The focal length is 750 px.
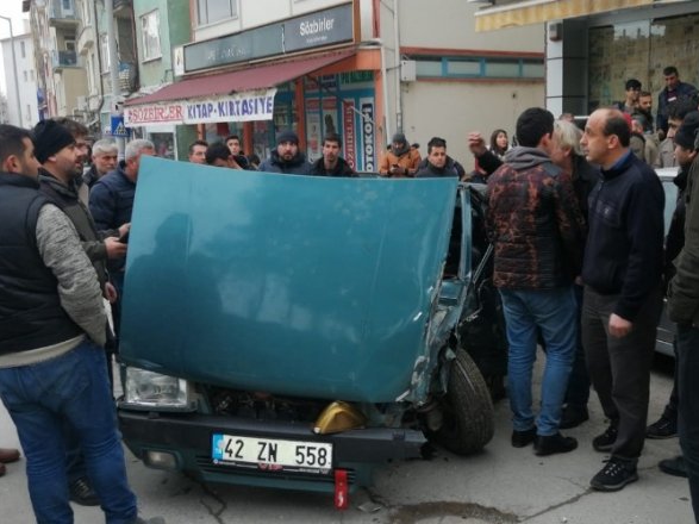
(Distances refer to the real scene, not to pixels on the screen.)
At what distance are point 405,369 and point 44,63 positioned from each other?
5816cm

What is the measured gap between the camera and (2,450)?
462cm

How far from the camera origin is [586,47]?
11.7 metres

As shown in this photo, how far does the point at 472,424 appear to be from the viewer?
4081mm

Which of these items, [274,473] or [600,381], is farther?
[600,381]

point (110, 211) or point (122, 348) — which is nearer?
point (122, 348)

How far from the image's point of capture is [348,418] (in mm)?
3445

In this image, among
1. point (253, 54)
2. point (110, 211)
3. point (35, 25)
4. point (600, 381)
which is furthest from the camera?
point (35, 25)

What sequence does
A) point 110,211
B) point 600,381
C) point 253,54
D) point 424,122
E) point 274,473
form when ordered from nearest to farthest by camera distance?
point 274,473 → point 600,381 → point 110,211 → point 424,122 → point 253,54

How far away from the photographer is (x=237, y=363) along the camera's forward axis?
3.45 meters

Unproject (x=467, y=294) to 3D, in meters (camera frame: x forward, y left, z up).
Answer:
(4.21, -0.66, -0.18)

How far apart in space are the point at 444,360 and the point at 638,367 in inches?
38.2

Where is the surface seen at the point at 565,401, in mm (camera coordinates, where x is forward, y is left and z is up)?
(4857, -1400, -908)

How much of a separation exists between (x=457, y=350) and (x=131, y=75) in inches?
948

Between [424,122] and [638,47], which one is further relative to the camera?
[424,122]

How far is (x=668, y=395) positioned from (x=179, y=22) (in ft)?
65.9

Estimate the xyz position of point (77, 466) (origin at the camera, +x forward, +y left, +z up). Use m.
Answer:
(4.05, 1.44, -1.09)

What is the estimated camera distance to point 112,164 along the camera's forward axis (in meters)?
5.94

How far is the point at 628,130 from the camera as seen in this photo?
12.1 feet

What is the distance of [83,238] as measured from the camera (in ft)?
12.1

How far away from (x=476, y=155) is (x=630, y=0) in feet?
12.5

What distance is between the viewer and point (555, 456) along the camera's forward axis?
430 centimetres

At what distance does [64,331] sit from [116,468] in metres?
0.67
